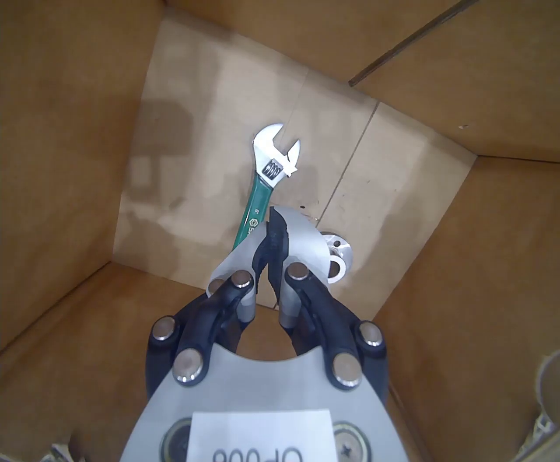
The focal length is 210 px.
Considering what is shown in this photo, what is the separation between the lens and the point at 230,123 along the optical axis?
6.70 inches

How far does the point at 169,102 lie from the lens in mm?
163

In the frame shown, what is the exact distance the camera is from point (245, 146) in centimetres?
17.6

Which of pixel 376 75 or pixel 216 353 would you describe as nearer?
pixel 216 353

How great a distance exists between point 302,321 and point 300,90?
0.17m

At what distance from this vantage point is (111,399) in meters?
0.11

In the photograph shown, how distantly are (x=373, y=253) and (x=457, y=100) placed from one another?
14.3 centimetres

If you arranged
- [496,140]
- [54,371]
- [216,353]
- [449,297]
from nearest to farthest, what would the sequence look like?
[216,353], [54,371], [496,140], [449,297]

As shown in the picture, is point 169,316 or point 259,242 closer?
point 169,316

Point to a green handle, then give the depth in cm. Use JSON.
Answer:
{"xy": [263, 192], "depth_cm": 18.3}

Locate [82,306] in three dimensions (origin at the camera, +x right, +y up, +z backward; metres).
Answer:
(-0.138, -0.062, -0.146)

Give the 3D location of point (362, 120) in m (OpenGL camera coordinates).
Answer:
(0.075, 0.085, -0.172)

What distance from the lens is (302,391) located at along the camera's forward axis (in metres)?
0.05

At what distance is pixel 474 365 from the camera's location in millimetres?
134

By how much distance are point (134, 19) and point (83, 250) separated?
16.5 cm

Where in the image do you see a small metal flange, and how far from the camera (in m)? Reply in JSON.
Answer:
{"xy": [336, 258], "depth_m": 0.190}

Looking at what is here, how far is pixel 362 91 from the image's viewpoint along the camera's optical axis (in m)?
0.16

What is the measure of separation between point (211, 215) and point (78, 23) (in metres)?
0.14

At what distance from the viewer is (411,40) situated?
0.09 meters
